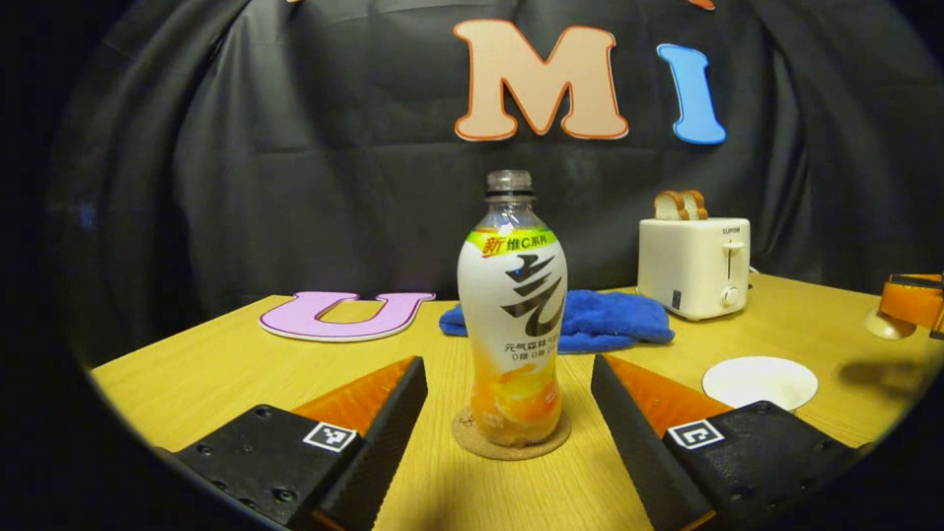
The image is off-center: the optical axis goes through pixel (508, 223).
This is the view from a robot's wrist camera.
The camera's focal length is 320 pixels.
- From the gripper camera's point of view, where exactly is the bottle? Please answer with x, y, z in cm using the axes x right, y down, z forward.
= -0.2, 4.8, 15.0
- Estimate where the cup is relative to the camera in 3D, returning x, y, z in cm with axes x right, y down, z forward.
= 16.9, 12.5, 14.4
- Where in 3D space is the toaster, relative to the camera? Use the camera axes x right, y down, z forward and give the answer in cm.
= 27.0, 7.3, 42.3
